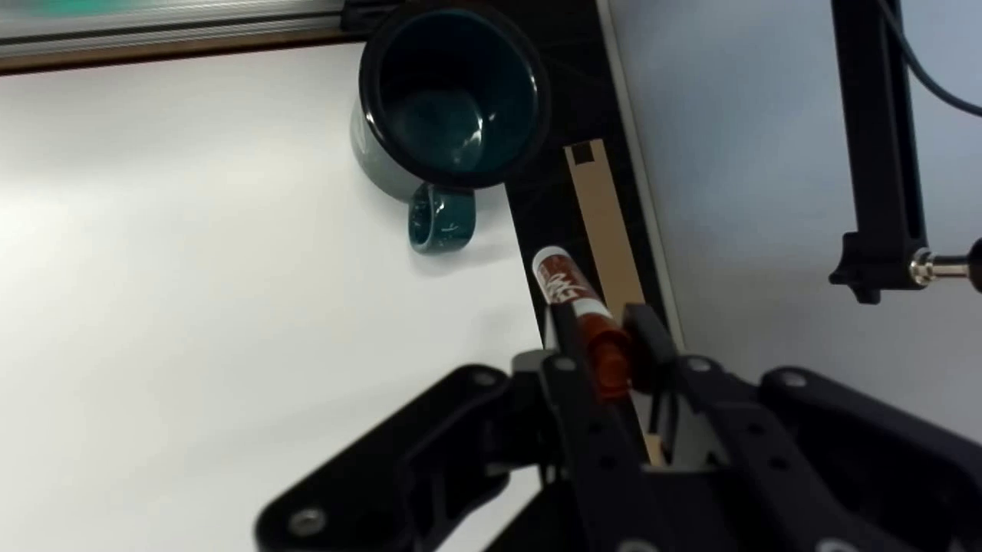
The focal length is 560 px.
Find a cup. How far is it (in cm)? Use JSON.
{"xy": [451, 106], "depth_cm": 36.7}
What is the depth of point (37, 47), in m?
0.297
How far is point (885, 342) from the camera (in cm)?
84.9
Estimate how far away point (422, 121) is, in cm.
35.7
